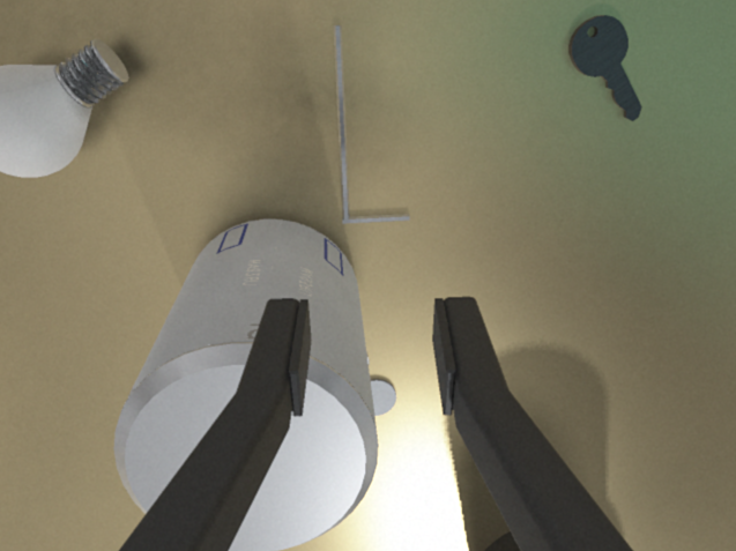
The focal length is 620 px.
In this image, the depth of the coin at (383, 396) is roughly 29.5 centimetres.
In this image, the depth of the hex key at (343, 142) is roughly 24.4 centimetres.
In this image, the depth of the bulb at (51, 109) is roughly 20.4 centimetres.
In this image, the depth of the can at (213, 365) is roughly 15.8 centimetres.
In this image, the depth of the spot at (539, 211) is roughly 26.5 centimetres.
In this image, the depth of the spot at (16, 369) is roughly 27.8 centimetres.
